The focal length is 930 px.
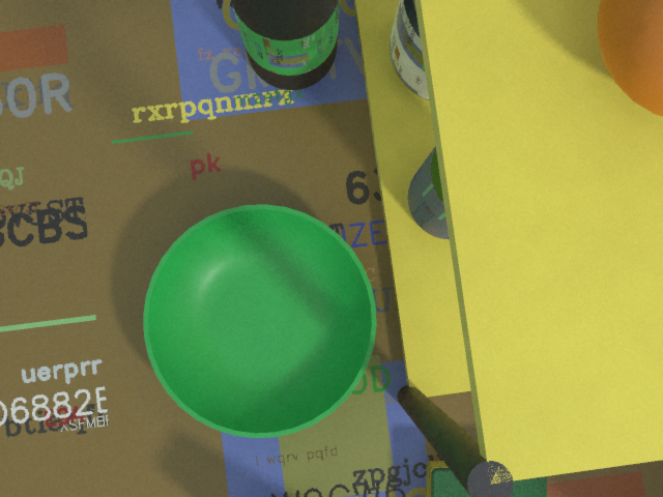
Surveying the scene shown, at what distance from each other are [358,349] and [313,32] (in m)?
0.198

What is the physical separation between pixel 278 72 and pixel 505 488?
332 mm

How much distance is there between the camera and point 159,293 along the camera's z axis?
575mm

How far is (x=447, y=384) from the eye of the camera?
0.586 meters

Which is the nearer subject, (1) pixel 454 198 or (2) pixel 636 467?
(1) pixel 454 198

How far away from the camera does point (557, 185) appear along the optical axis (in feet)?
1.037

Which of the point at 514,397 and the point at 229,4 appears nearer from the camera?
the point at 514,397

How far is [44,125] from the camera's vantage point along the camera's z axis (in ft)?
1.995

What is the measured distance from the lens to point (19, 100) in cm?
60.9

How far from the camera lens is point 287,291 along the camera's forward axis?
1.966 feet

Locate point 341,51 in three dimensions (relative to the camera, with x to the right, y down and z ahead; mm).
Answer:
(7, -131, 613)

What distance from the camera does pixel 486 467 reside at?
1.017 ft

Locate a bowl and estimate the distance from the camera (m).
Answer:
(259, 321), 0.598 m

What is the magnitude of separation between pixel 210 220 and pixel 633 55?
34.0 cm

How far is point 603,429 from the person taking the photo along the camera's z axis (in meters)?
0.311

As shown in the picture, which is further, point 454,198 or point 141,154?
point 141,154

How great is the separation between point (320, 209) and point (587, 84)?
0.305 m

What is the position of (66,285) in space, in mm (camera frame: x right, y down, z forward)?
(-172, 24, 602)
